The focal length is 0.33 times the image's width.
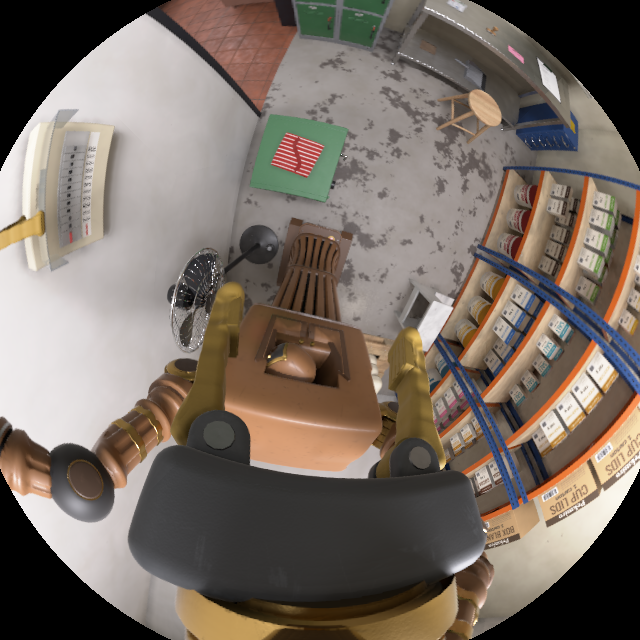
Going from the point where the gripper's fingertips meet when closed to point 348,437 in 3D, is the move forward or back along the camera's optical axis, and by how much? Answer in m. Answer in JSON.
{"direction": "forward", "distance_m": 0.193}

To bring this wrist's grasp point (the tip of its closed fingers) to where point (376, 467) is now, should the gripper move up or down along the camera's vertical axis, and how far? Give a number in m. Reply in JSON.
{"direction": "down", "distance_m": 0.056}

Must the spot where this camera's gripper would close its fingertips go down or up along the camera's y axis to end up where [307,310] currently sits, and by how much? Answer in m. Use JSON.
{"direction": "up", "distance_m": 0.030}

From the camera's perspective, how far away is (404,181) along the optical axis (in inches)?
50.51

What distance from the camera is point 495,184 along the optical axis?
116.4 cm

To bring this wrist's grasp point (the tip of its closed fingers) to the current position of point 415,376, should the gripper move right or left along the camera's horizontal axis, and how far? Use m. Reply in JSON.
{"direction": "right", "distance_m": 0.047}

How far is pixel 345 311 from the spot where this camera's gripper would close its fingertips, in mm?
1763

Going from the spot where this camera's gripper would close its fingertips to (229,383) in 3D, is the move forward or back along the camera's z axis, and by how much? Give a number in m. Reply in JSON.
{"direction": "forward", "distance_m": 0.187}

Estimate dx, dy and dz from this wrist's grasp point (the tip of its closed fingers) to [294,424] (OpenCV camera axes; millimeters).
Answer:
(-42, 165, 173)

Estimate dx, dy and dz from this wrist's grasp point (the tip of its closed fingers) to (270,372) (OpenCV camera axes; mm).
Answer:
(-96, 99, 256)

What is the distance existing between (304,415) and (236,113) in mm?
1506

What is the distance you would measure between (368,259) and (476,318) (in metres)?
1.137

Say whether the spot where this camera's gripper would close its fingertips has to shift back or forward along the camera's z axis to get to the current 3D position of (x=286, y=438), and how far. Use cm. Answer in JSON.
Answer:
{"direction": "forward", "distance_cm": 19.7}

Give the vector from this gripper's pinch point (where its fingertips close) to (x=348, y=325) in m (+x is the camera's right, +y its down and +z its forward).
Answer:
(0.079, 0.014, 0.464)

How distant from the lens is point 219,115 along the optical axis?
63.6 centimetres

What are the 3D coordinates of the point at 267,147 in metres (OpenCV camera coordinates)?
(-0.256, -0.842, 0.777)

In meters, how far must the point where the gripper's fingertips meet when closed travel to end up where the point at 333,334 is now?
0.393

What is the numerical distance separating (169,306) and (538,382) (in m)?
2.413

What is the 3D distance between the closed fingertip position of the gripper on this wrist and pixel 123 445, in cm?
28.8

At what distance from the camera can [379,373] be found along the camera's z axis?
2.093 m
